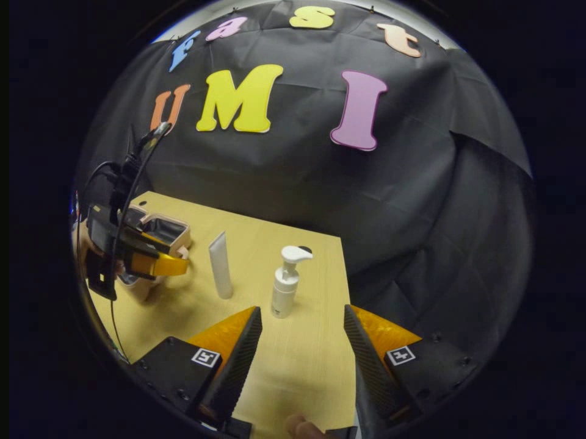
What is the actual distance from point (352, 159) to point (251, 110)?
405mm

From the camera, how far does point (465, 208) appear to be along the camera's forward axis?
1.740 ft

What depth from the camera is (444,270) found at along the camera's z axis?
22.55 inches

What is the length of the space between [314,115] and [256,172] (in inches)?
12.03

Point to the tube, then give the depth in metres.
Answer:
(220, 265), 0.355 metres

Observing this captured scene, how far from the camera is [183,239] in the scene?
1.638 feet

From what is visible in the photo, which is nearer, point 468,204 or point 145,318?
point 145,318

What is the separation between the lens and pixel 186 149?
73.4cm

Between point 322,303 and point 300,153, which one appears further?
point 300,153

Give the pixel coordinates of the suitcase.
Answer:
[163,228]

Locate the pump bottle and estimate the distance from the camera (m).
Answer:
(285, 281), 0.329 m

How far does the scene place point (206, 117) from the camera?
65.8cm

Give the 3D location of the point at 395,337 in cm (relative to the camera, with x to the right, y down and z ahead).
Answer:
(5.8, 7.3, 8.3)

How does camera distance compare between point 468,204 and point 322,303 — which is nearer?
point 322,303

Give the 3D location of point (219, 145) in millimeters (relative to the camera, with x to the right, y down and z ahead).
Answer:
(-282, -331, 694)

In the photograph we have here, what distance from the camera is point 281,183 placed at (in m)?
0.711

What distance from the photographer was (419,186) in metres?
0.630

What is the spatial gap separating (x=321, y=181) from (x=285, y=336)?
551 millimetres

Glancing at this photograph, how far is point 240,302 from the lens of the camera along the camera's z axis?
0.402 meters

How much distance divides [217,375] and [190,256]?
53.6 centimetres
